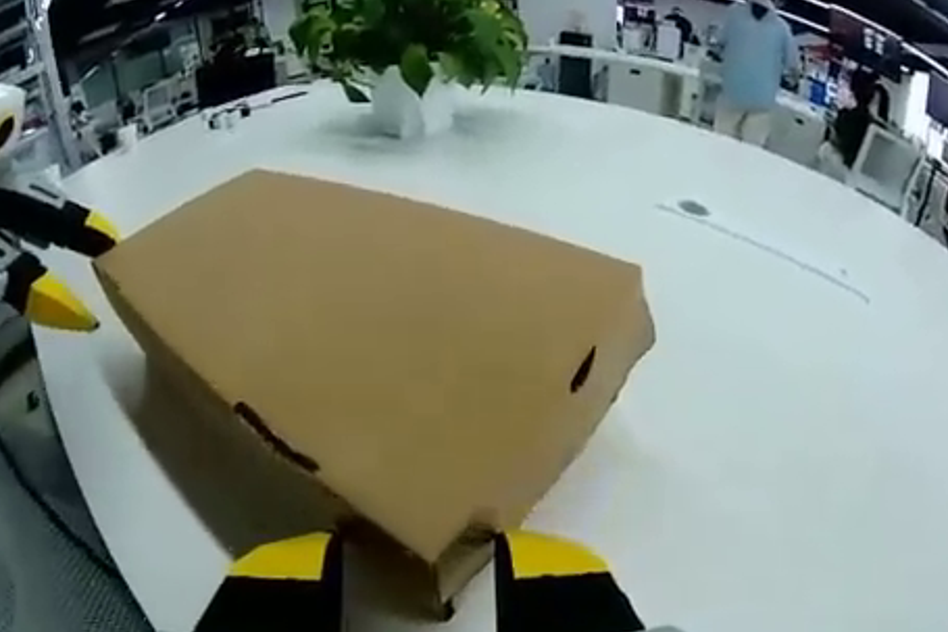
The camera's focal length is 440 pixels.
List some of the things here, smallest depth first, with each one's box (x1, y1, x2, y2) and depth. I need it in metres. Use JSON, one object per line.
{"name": "black computer monitor", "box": [196, 52, 277, 108], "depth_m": 2.331}
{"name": "white office chair", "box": [140, 81, 175, 133], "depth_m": 4.088}

